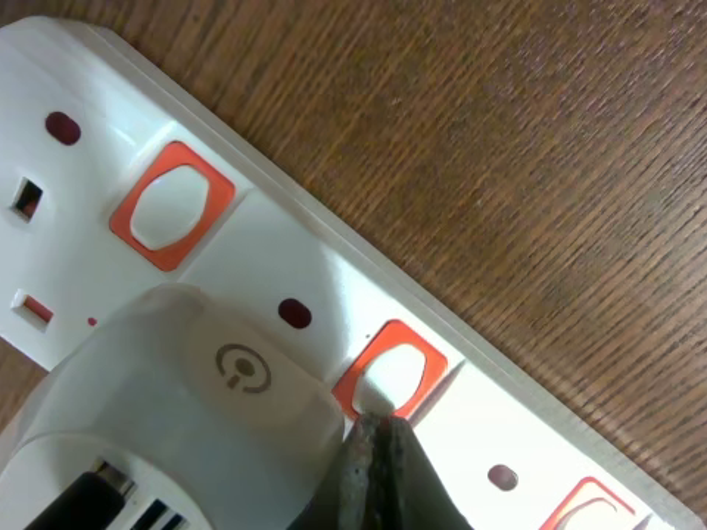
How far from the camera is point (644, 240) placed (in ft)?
0.332

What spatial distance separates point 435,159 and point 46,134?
3.00 inches

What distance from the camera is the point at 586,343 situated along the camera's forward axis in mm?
111

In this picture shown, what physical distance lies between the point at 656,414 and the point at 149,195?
0.411 ft

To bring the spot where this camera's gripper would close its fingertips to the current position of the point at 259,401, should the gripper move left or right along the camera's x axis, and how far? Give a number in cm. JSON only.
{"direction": "left", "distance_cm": 2.1}

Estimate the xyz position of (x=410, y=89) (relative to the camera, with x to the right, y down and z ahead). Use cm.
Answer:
(1.2, -3.8, 10.1)

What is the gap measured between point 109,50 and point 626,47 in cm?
10.1

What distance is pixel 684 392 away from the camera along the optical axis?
0.110 meters

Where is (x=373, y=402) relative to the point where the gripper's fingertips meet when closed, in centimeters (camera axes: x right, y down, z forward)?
(-0.2, -0.6, 0.3)

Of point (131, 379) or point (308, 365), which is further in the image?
point (308, 365)

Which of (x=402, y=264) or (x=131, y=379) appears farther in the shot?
(x=402, y=264)

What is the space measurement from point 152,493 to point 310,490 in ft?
0.073

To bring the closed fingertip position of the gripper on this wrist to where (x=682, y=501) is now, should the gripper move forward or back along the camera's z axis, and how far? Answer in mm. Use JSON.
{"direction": "forward", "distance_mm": 23}

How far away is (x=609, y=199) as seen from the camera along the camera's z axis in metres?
0.100

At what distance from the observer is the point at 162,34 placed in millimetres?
106

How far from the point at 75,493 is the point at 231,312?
0.125ft

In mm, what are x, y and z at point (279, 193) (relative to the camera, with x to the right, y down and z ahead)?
(-14, -14, 95)

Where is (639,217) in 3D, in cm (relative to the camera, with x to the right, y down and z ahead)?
(6.3, -1.0, 10.0)

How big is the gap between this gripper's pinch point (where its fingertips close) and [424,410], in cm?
1.0

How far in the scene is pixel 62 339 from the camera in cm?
10.5

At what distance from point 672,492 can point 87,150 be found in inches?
6.14

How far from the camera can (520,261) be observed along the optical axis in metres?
0.108

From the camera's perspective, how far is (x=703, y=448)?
0.372ft

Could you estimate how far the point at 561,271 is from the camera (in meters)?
0.107

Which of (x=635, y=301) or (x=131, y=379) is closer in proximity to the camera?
(x=131, y=379)
